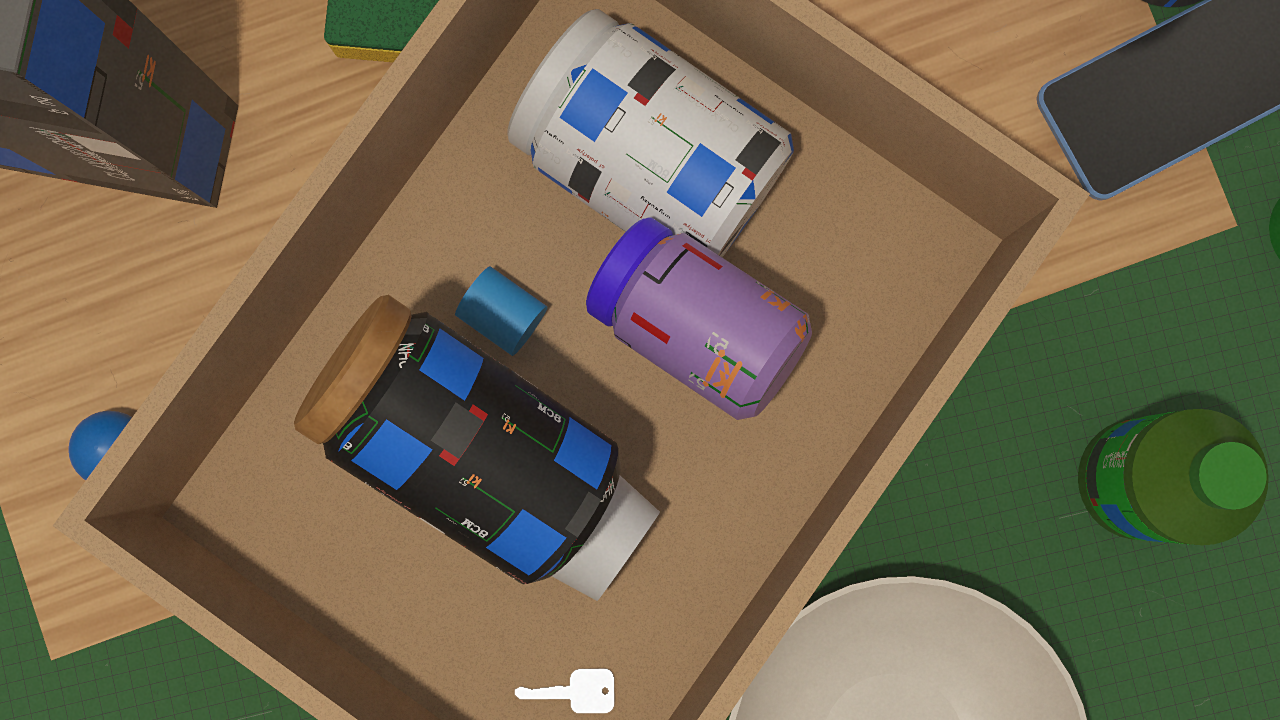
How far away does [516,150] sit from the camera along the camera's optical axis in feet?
2.808

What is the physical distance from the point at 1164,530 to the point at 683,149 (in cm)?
29.0

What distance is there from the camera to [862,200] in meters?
0.853

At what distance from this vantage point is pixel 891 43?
86.3cm

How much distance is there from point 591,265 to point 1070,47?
0.940ft

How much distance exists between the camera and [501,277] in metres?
0.826

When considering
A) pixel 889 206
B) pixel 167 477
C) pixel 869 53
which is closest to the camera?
pixel 869 53

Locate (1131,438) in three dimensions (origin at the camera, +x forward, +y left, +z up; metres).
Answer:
(0.770, -0.238, -0.038)

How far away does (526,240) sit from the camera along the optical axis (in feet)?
2.794

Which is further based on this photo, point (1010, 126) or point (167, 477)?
point (1010, 126)

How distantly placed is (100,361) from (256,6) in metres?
0.210

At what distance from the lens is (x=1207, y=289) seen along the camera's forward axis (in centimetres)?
85.1

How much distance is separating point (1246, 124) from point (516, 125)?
39.2cm

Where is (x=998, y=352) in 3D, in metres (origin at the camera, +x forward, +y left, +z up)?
(0.849, -0.192, 0.004)

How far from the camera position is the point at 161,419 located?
2.399 feet

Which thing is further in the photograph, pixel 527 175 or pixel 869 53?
pixel 527 175

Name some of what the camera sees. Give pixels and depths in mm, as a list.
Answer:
- cylinder [500,310]: 816 mm
- bottle [1174,478]: 730 mm

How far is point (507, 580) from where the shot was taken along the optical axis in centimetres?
83.6
